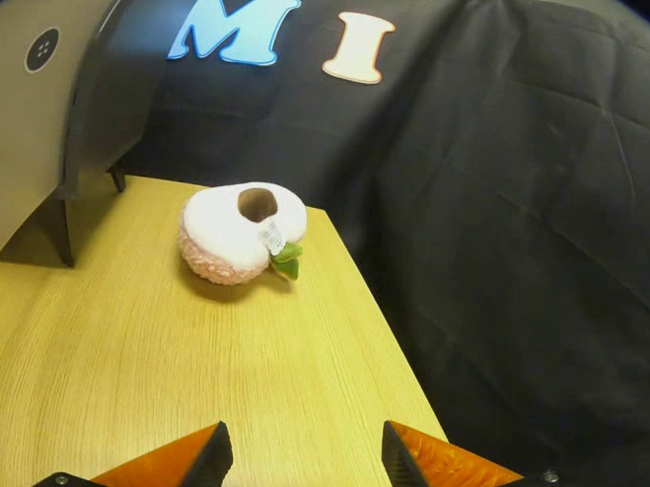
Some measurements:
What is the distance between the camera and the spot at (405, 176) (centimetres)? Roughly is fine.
About 85cm from the camera.
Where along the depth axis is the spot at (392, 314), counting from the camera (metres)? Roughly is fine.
It's about 0.81m away.
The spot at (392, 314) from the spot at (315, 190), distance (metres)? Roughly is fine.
Roughly 0.43m.
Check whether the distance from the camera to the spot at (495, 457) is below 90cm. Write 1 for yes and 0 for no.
1
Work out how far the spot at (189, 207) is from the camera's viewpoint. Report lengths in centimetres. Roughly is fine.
That's 34cm.
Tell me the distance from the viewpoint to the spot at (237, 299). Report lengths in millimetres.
Approximately 347mm.
